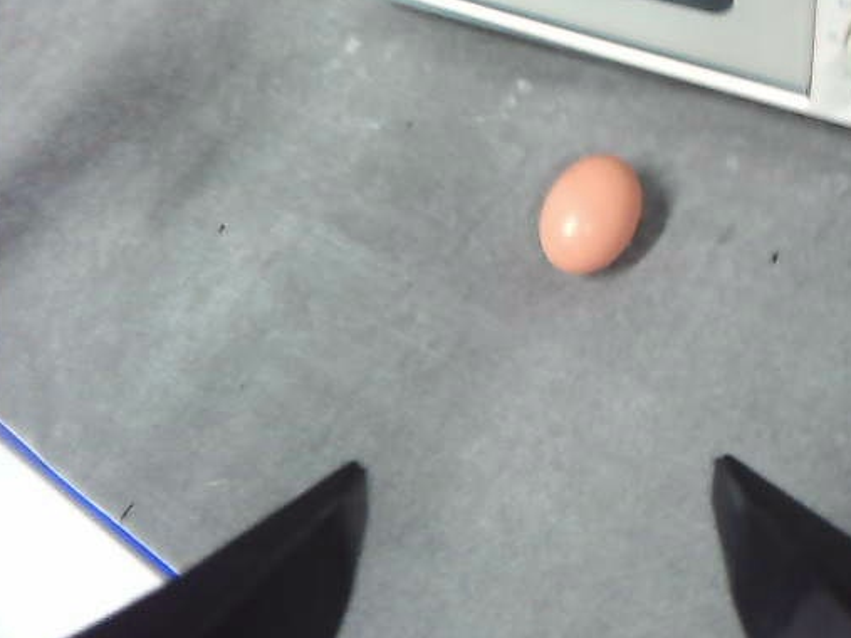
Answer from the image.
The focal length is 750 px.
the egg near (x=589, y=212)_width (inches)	1.7
